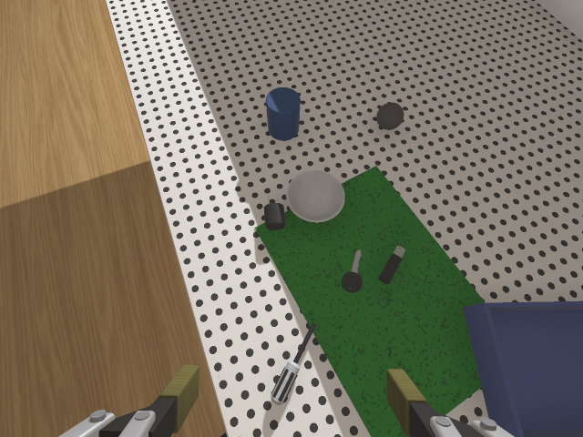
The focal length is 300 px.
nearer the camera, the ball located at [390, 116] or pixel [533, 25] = ball located at [390, 116]
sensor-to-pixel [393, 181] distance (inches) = 18
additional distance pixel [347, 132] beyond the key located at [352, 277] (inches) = 4
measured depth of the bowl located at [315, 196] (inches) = 17
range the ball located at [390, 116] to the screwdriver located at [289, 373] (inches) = 16
